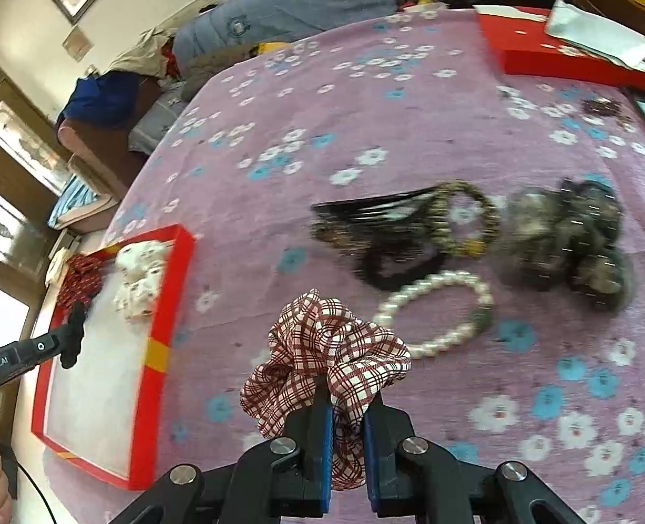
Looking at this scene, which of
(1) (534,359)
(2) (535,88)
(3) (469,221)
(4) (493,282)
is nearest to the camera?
(1) (534,359)

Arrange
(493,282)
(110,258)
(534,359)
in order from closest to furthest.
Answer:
(534,359)
(493,282)
(110,258)

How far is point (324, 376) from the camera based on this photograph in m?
0.12

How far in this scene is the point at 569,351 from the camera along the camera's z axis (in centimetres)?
14.9

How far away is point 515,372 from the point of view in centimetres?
15.9

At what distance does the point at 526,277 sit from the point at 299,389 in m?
0.14

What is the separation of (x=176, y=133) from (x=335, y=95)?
0.33m

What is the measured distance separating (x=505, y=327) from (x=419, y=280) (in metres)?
0.07

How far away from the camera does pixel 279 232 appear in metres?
0.29

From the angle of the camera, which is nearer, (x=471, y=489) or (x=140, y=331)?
(x=471, y=489)

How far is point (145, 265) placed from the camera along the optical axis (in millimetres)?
291

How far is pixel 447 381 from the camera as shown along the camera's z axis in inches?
6.80

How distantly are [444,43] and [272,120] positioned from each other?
0.28 m

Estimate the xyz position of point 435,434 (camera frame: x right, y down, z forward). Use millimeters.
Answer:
(65, 98, 159)

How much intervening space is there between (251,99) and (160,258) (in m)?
0.33

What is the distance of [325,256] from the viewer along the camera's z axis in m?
0.26

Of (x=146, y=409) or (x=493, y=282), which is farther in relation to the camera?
(x=146, y=409)

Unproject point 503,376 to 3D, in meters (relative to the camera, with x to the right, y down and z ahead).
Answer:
(0.107, 0.065, 0.161)

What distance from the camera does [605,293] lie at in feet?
0.42

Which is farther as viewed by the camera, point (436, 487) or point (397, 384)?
point (397, 384)

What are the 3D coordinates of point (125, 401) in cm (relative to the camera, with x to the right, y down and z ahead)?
(-19.8, 13.0, 25.4)

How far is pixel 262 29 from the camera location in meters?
1.34
